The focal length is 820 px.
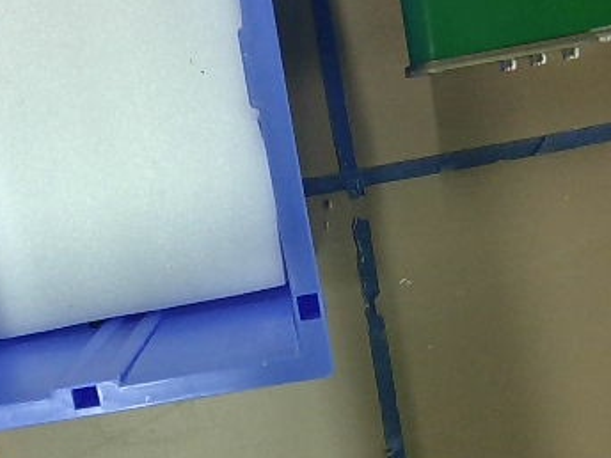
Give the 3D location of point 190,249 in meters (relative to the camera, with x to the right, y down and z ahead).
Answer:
(-0.060, 0.011, 0.430)

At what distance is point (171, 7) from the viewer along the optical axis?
16.49 inches

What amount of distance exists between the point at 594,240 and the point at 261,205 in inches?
7.25

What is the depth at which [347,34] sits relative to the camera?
44.7 cm

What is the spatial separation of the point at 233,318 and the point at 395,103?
14.6cm

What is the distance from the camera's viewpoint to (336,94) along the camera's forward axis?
1.477 ft

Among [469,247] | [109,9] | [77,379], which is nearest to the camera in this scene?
[77,379]

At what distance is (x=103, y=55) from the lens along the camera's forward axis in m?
0.42

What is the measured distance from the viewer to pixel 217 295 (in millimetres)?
432

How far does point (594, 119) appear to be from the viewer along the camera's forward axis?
0.46 metres

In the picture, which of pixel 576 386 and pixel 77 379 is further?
pixel 576 386

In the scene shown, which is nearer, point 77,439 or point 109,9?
point 109,9

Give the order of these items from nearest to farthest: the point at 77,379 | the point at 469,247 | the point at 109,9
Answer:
the point at 77,379 → the point at 109,9 → the point at 469,247

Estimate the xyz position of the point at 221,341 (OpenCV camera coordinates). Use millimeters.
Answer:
(-39, 51, 371)

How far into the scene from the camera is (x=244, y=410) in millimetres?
468

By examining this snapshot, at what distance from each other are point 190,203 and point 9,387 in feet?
0.43

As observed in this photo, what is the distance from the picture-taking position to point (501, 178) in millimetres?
457

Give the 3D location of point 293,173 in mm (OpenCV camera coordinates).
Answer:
(-5, -22, 323)

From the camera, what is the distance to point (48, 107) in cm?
42.1

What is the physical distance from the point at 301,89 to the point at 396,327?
142mm

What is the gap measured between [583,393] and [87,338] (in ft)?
0.91

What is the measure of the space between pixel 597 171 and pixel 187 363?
0.25 metres

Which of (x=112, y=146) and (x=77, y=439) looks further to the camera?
(x=77, y=439)
